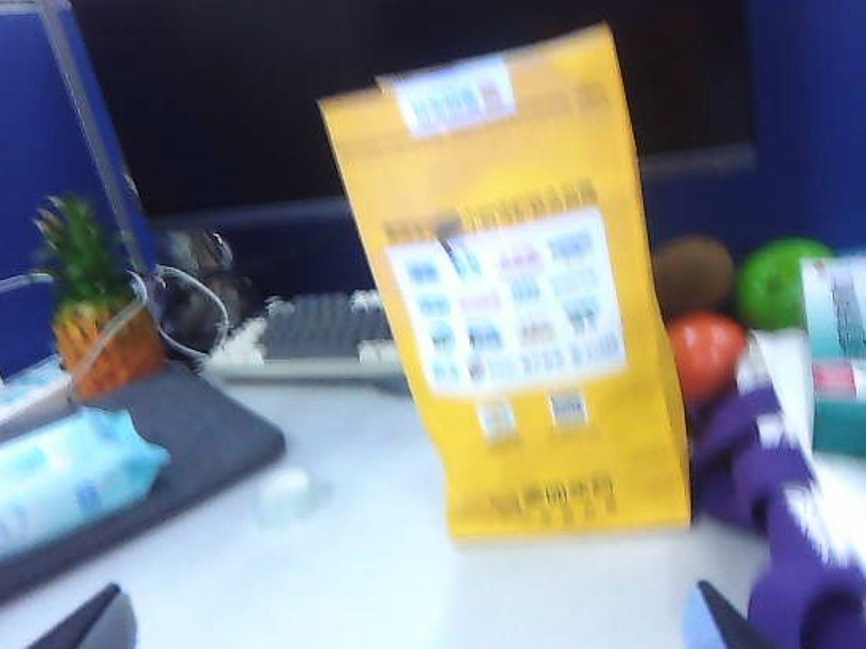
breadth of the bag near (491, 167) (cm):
14.4
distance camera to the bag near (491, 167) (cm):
35.5
